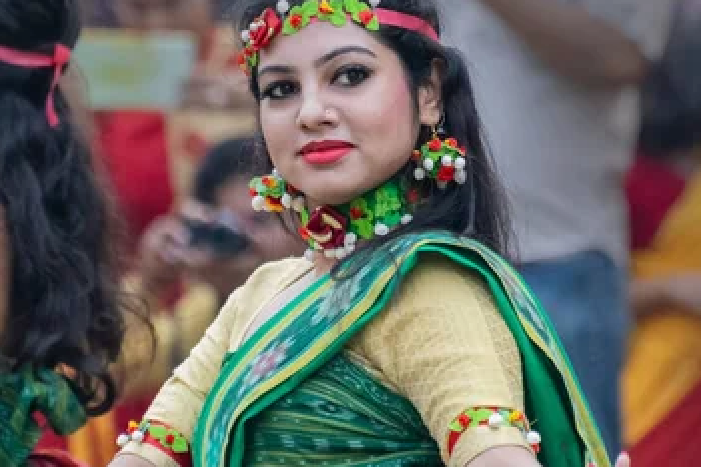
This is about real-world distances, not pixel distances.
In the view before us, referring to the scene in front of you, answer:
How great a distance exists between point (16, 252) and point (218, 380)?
157cm

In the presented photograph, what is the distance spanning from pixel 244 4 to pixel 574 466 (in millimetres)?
943

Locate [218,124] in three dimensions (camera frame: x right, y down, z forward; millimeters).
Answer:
(-387, -319, 14500)

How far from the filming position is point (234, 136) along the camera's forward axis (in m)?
14.1

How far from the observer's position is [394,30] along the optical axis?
695cm

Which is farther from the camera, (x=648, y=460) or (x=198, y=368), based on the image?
(x=648, y=460)

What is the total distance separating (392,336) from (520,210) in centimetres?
564

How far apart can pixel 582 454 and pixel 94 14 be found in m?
9.75

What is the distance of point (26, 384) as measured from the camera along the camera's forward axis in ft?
27.3

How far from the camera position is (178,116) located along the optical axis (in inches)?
571

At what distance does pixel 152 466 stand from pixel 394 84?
633 millimetres

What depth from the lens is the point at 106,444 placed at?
38.8 ft

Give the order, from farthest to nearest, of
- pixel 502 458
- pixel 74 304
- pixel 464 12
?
pixel 464 12 > pixel 74 304 > pixel 502 458

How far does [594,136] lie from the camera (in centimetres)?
1250

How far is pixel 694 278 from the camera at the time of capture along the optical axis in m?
14.0

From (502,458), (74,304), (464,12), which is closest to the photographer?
(502,458)

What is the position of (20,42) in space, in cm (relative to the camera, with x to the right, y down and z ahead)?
(-57, -33, 863)

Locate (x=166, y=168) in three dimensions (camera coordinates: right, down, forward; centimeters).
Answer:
(-54, -19, 1445)

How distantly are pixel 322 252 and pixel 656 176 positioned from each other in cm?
736

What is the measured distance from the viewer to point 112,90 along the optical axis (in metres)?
13.6

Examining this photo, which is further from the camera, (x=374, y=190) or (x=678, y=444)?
(x=678, y=444)

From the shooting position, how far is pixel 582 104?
12.4 metres
